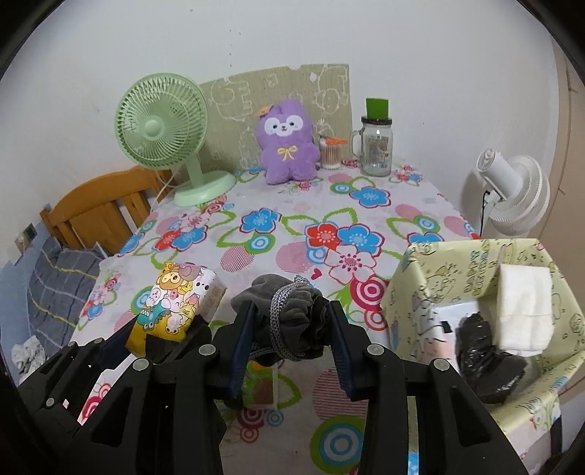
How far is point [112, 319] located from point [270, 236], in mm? 297 millimeters
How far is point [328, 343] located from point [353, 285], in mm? 167 millimeters
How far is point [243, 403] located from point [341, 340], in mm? 130 millimeters
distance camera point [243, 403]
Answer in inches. 6.1 inches
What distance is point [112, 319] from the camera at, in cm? 25.8 centimeters
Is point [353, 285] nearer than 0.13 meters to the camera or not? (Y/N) N
